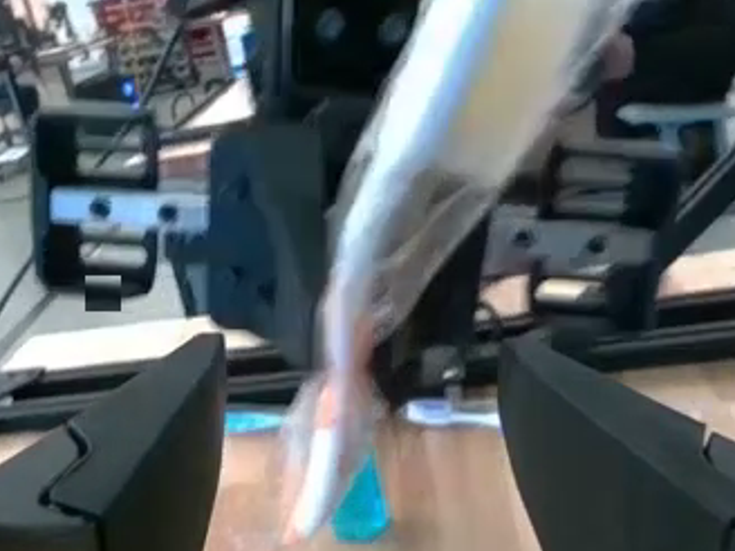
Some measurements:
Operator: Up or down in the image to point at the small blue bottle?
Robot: It's down.
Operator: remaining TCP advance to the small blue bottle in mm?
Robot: Close to 259 mm.
